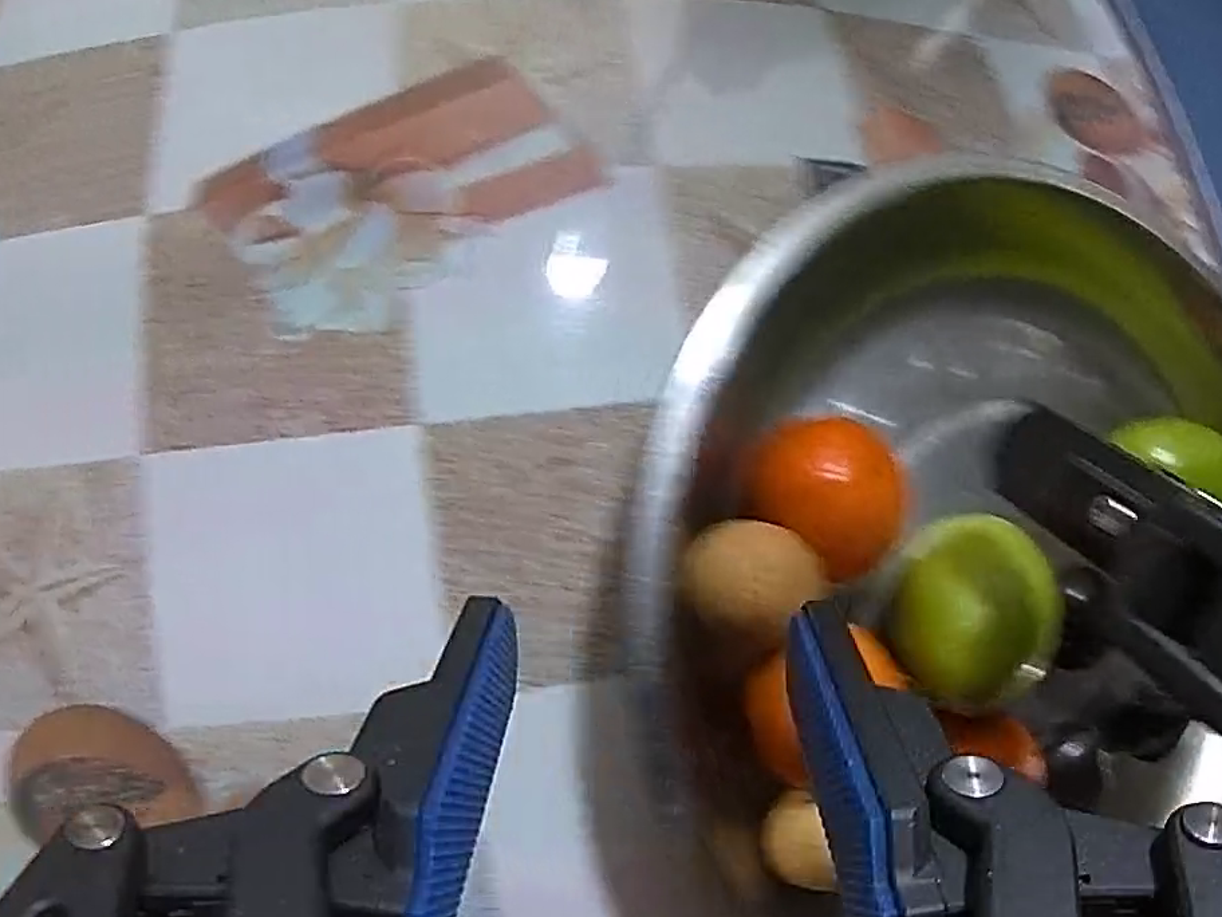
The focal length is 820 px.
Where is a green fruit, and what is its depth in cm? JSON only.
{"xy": [1190, 453], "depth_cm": 19.6}
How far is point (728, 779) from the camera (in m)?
0.160
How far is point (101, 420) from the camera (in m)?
0.164
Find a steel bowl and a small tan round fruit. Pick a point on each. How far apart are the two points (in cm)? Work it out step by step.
Steel bowl: at (937, 296), depth ≈ 21.7 cm
Small tan round fruit: at (751, 574), depth ≈ 15.4 cm
Offset across the image ≈ 8.7 cm
Depth offset = 21.7 - 15.4 = 6.3 cm
Distance = sqrt(offset across the image^2 + depth offset^2) = sqrt(8.7^2 + 6.3^2) = 10.7 cm
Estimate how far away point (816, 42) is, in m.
0.239
